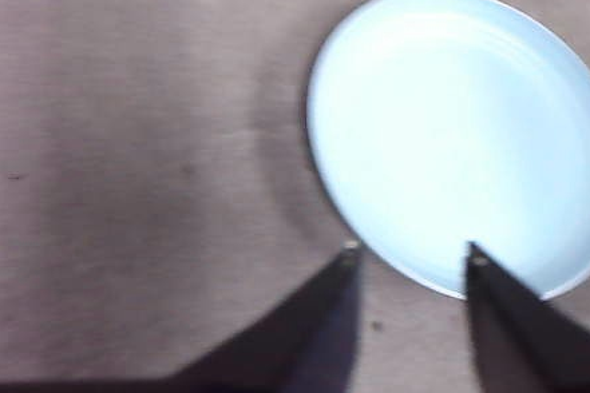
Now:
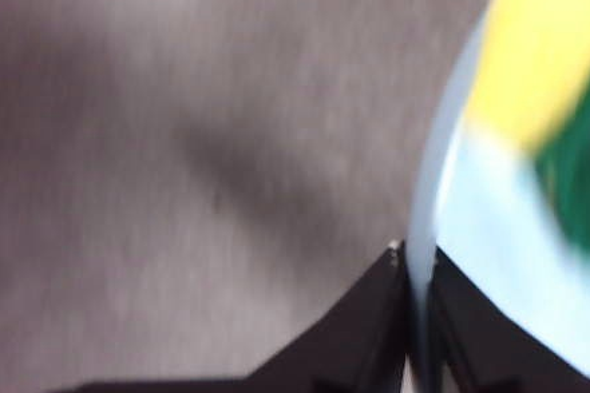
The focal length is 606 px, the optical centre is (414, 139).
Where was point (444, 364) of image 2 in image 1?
on the gripper
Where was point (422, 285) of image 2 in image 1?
on the gripper
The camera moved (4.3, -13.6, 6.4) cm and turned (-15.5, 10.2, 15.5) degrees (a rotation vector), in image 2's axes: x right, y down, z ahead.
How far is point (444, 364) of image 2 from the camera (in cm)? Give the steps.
In image 1: it moves with the camera, so can't triangulate
Depth by eye: about 9.5 cm
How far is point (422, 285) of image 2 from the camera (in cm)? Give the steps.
In image 1: it moves with the camera, so can't triangulate
Depth by eye: about 11.2 cm
